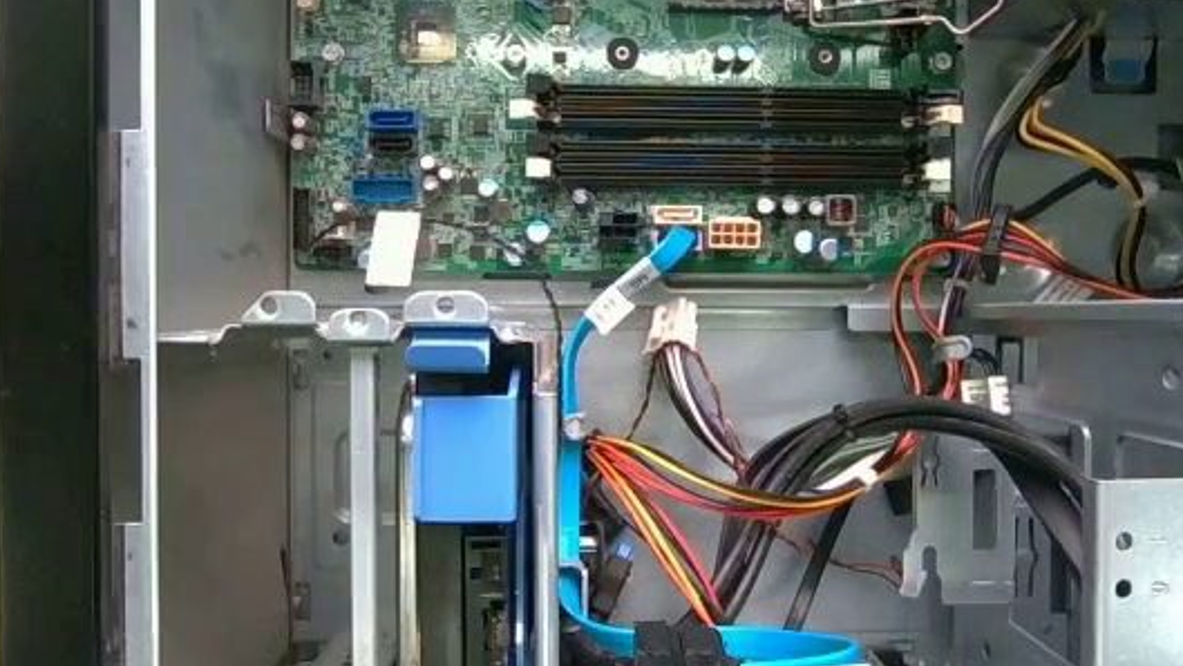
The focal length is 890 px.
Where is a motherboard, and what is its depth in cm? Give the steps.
Pixel: (562, 52)
Opposite edges: (294, 26), (947, 26)
Apparent span = 947 - 294 = 653 px
Physical span ~ 24.0 cm
Distance from the camera = focal length * physical span / apparent span = 890 * 24.0 / 653 = 32.7 cm
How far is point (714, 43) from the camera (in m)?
0.327
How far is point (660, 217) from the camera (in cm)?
31.9
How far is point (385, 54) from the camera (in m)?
0.321
